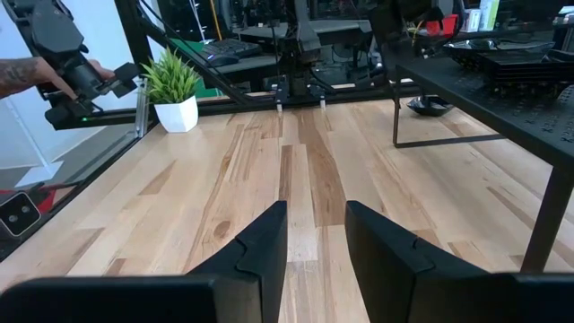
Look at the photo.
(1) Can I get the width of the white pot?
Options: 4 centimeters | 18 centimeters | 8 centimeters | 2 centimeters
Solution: 8 centimeters
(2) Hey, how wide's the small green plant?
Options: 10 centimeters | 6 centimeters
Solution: 10 centimeters
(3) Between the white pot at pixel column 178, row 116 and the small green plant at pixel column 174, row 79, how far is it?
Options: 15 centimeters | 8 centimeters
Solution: 8 centimeters
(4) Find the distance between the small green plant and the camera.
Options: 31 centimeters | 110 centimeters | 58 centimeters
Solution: 58 centimeters
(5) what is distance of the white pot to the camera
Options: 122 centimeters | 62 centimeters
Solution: 62 centimeters
